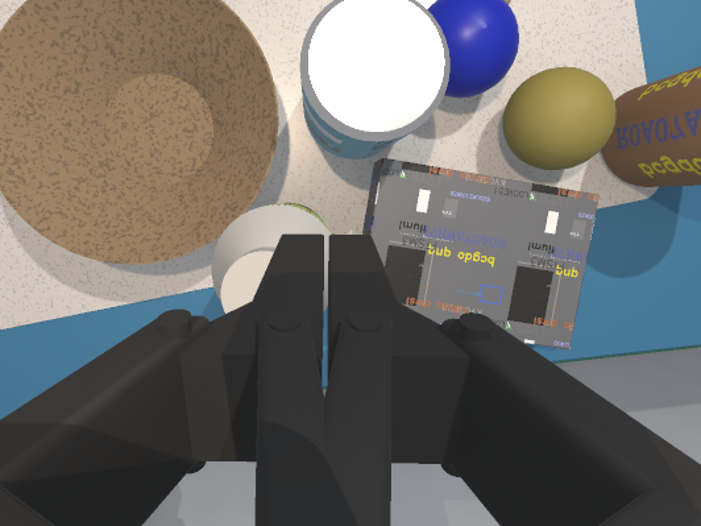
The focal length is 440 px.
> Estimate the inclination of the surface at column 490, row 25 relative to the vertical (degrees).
82 deg.
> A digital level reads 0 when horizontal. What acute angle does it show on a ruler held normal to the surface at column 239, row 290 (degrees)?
90 deg.
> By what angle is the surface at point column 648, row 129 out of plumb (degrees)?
0 deg.
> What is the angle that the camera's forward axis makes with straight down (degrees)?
10 deg.
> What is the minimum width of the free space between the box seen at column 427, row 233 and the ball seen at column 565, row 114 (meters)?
0.011 meters.
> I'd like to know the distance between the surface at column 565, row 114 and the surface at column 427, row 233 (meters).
0.108 meters.
